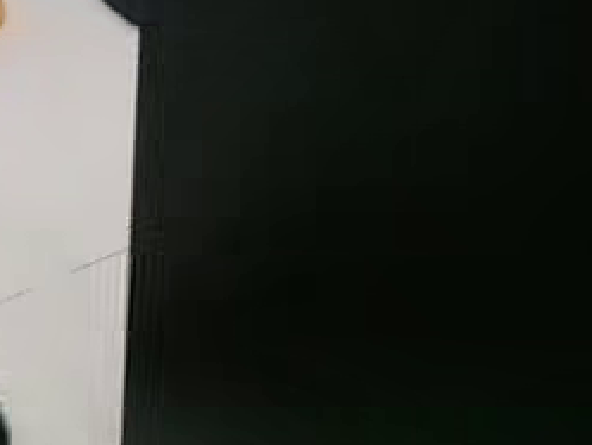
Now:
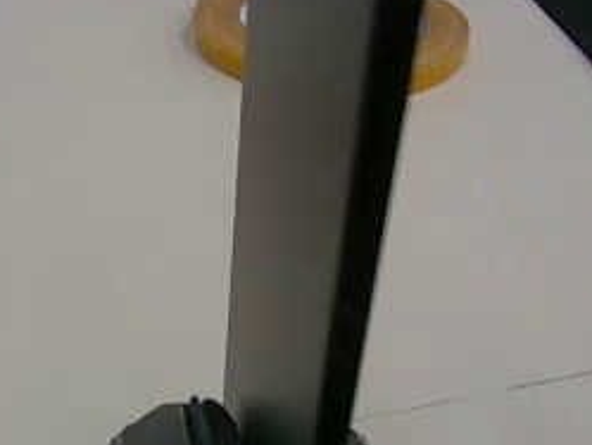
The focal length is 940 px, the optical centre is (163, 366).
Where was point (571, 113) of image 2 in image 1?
[99, 49]
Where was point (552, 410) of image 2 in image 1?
[111, 275]
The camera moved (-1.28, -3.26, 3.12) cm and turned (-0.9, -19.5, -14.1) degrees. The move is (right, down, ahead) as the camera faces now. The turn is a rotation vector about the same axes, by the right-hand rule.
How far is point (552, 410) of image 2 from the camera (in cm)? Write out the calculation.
Same point in image 1: (111, 275)
Lens distortion: small
With the camera's turn undone = (111, 275) rotated by (0.9, 19.5, 14.1) degrees = (463, 286)
Parallax in y = 286 − 410 = -124 px
Pixels from centre = 286 − 366 = -80 px
Depth = (focal length × move down − pixels from centre × move ahead) / parallax = (940 × (-3.26) − (-80) × 3.12) / (-124) = (-3064.4 − (-249.6)) / (-124) = -2814.8 / (-124) = 22.7 cm
